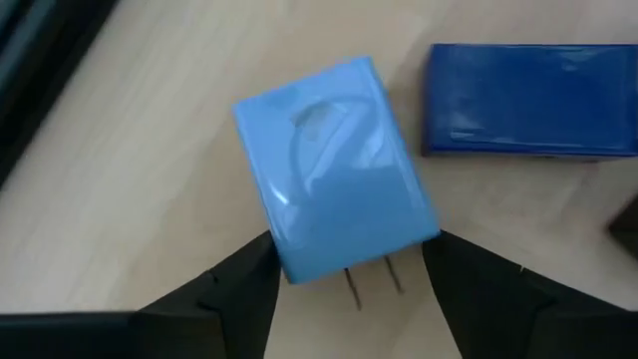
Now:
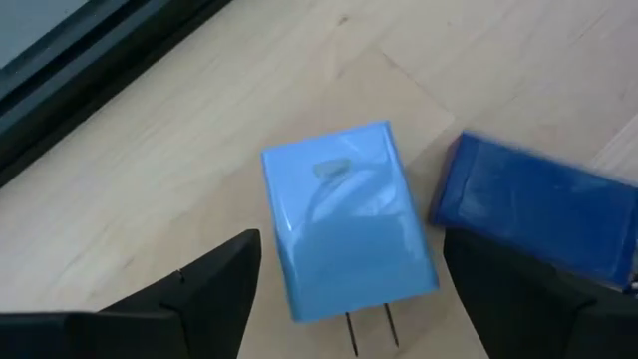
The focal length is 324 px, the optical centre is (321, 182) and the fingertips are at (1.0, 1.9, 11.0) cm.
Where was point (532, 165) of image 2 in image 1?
[515, 56]
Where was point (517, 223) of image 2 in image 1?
[514, 126]
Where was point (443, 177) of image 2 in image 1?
[425, 99]
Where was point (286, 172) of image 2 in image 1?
[261, 128]
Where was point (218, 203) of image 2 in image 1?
[205, 185]
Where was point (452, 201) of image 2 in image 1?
[441, 124]
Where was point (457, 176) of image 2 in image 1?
[439, 93]
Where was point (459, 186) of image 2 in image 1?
[444, 105]
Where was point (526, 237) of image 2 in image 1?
[527, 137]
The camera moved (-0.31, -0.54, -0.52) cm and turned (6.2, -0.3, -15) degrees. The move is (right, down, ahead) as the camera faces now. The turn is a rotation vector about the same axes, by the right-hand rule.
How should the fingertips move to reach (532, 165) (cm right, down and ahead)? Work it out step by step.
In image 1: (515, 56)
Lens distortion: small
With the camera's turn undone = (515, 56) rotated by (-6.2, 0.3, 15) degrees = (533, 147)
Shift in y = 147 - 165 = -18 px
Pixels from centre = 147 - 182 = -35 px
Depth = (focal length × move down - pixels from centre × move ahead) / shift = (324 × (-0.54) - (-35) × (-0.52)) / (-18) = (-174.96 - 18.2) / (-18) = -193.16 / (-18) = 10.7 cm
Right of the camera = (x - centre x) × depth / focal length = (532 - 321) × 10.7 / 324 = 7.0 cm
Down from the camera = (y - centre y) × depth / focal length = (165 - 182) × 10.7 / 324 = -0.6 cm
Offset = (right, down, depth) - fingertips = (7.0, -0.6, 10.7) - (1.0, 1.9, 11.0) = (6.0, -2.5, -0.3) cm
Between the fingers? no
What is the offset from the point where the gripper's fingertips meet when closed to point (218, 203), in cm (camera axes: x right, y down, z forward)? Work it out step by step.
In image 1: (205, 185)
Lens distortion: small
With the camera's turn undone = (205, 185) rotated by (-6.2, 0.3, 15) degrees = (205, 190)
Shift in x = 205 - 218 = -13 px
Pixels from centre = 205 - 321 = -116 px
Depth = (focal length × move right - pixels from centre × move ahead) / shift = (324 × (-0.31) - (-116) × (-0.52)) / (-13) = (-100.44 - 60.32) / (-13) = -160.76 / (-13) = 12.4 cm
Right of the camera = (x - centre x) × depth / focal length = (218 - 321) × 12.4 / 324 = -3.9 cm
Down from the camera = (y - centre y) × depth / focal length = (203 - 182) × 12.4 / 324 = 0.8 cm
Offset = (right, down, depth) - fingertips = (-3.9, 0.8, 12.4) - (1.0, 1.9, 11.0) = (-4.9, -1.1, 1.4) cm
Between the fingers? no
